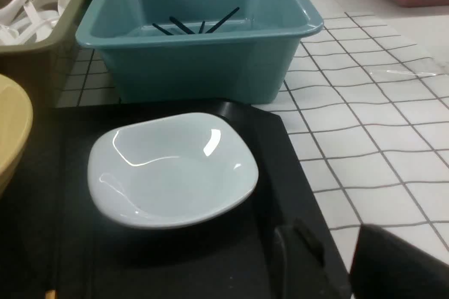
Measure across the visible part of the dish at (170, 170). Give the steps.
True size ≈ 12.5 cm
Opposite edges: (89, 189), (252, 156)
Size in the image = sqrt((252 - 89)^2 + (189 - 156)^2) = 166 px
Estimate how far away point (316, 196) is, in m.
0.307
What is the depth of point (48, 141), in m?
0.389
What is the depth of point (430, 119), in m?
0.375
